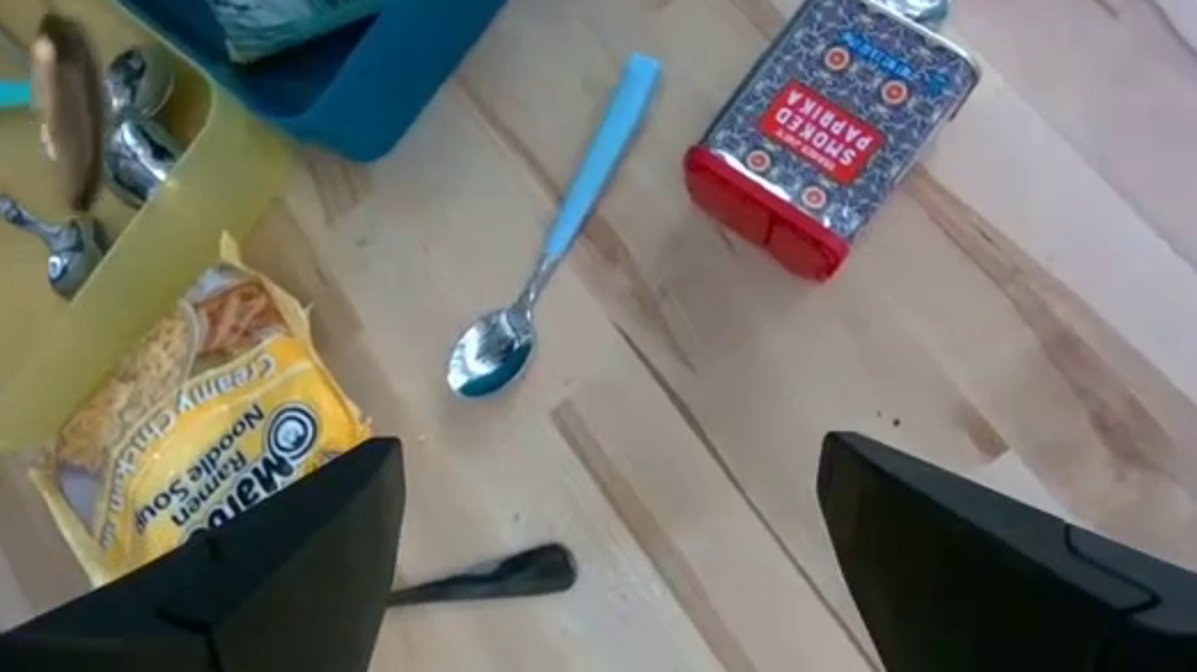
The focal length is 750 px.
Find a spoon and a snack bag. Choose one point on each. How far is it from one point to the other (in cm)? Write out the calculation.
Spoon: at (487, 356), depth ≈ 29.7 cm
Snack bag: at (218, 413), depth ≈ 29.2 cm
Offset in the image plane ≈ 10.7 cm
Depth offset = 29.7 − 29.2 = 0.5 cm
Distance = √(offset in the image plane² + depth offset²) = √(10.7² + 0.5²) = 10.7 cm
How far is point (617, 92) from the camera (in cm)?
30.3
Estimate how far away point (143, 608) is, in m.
0.06
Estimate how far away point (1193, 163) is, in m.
0.27
